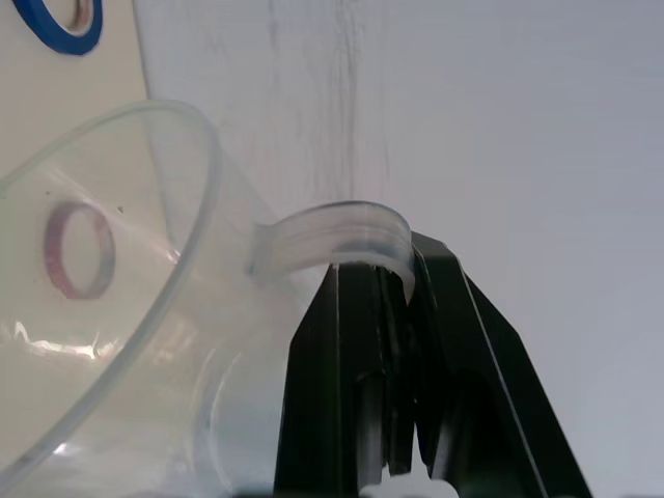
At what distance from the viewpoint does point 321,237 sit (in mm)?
80

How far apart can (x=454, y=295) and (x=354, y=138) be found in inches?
20.49

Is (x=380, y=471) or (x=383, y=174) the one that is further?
(x=383, y=174)

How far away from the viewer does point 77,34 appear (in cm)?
36.6

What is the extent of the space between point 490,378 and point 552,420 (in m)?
0.010

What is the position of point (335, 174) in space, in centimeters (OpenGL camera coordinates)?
(0.6, 10.1, -58.1)

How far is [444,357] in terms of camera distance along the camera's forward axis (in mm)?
61

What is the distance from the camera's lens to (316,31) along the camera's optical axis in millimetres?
518

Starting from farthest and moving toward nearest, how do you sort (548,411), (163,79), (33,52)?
(163,79), (33,52), (548,411)

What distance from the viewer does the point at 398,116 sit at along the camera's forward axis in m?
0.535

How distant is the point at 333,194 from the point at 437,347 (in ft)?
1.745

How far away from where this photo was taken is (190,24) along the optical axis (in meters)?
0.497

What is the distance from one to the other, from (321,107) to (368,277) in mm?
514

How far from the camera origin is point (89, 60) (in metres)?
0.396

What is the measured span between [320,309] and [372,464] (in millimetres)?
27

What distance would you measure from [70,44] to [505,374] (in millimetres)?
437

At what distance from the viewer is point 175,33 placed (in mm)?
499

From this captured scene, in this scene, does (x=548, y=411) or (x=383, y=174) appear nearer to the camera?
(x=548, y=411)

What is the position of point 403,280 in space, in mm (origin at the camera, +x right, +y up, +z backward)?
(13, -6, -74)

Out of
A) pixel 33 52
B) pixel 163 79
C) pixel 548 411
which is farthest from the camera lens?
pixel 163 79

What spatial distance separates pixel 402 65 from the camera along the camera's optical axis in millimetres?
513

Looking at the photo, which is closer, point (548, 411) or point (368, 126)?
point (548, 411)

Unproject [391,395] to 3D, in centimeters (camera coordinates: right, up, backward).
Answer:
(1.0, -2.4, -6.6)
